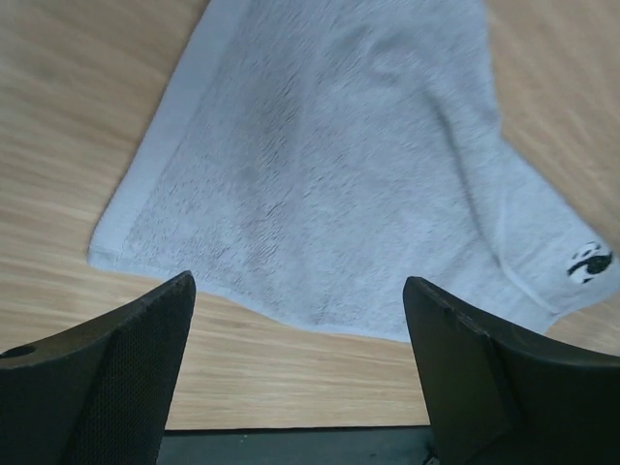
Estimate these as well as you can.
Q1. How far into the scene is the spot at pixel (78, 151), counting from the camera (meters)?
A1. 0.165

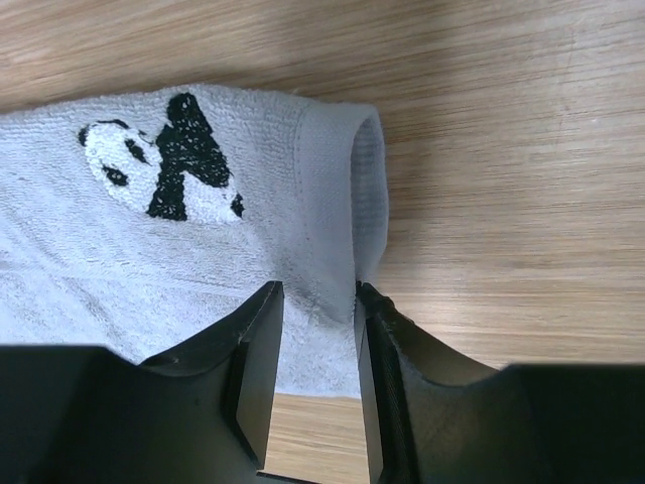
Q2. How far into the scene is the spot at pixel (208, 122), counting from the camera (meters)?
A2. 0.116

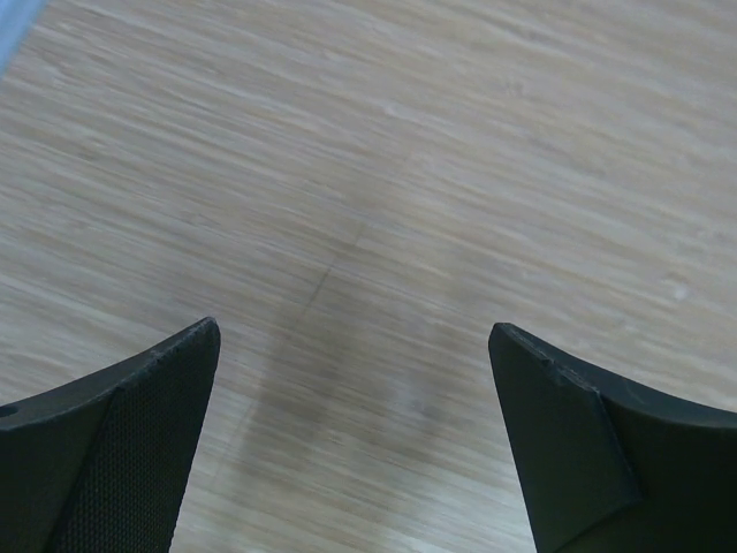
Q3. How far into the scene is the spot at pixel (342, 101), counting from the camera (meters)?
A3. 0.222

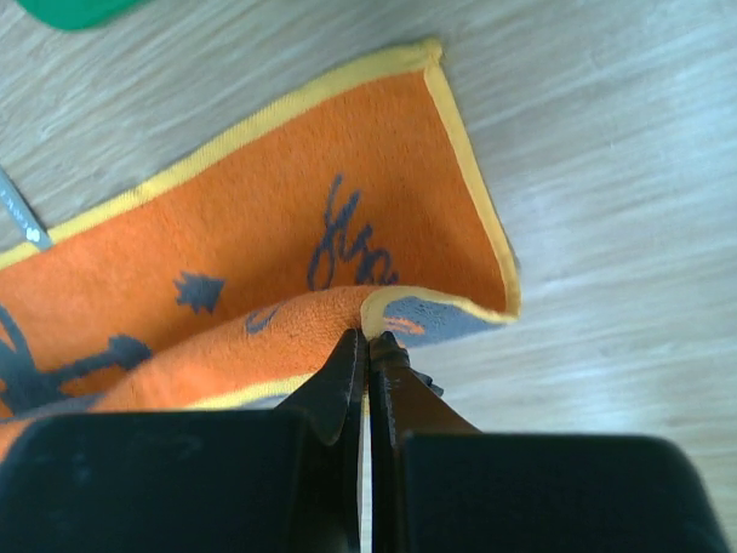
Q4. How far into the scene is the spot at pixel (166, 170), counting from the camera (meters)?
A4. 0.233

